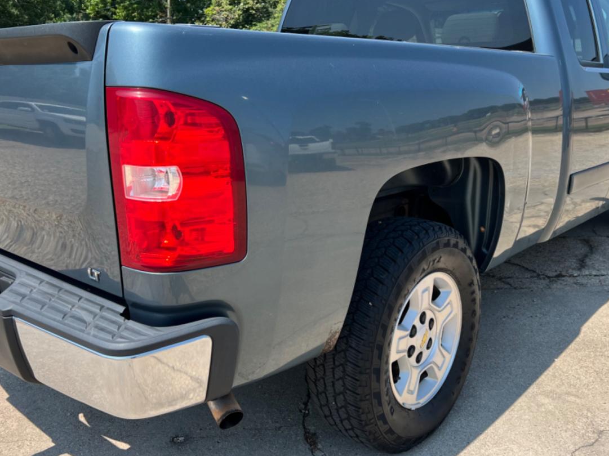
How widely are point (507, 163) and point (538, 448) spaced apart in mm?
1109

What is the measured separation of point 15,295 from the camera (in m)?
1.69

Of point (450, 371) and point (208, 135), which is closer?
point (208, 135)

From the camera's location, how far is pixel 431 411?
2.34 m

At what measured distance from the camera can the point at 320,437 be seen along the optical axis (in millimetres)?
2390

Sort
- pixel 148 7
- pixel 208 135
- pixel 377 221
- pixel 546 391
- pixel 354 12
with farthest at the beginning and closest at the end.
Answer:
pixel 148 7 > pixel 354 12 > pixel 546 391 > pixel 377 221 > pixel 208 135

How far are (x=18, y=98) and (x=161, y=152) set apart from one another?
1.86ft

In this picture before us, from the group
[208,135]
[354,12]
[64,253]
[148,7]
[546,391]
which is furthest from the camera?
[148,7]

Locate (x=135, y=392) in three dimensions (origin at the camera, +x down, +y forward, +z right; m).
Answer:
(0.39, 1.46, -0.40)

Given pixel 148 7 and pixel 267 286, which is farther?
pixel 148 7

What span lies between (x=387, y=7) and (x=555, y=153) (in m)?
1.32

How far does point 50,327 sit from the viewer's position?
60.1 inches

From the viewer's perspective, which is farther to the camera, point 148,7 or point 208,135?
point 148,7

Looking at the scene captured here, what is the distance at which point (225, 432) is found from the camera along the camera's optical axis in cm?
242

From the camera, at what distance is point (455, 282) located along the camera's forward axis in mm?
2369

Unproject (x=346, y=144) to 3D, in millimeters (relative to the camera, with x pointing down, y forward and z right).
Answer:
(-239, 1706, 120)

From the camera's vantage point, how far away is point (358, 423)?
80.4 inches

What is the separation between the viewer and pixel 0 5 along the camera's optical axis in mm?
35281

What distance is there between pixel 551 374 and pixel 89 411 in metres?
2.09

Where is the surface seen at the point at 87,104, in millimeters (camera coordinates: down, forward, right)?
(-306, 1476, -535)

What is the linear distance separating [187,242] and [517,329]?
7.92 ft

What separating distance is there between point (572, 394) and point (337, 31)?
7.74 feet

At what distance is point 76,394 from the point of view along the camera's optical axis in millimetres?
1563
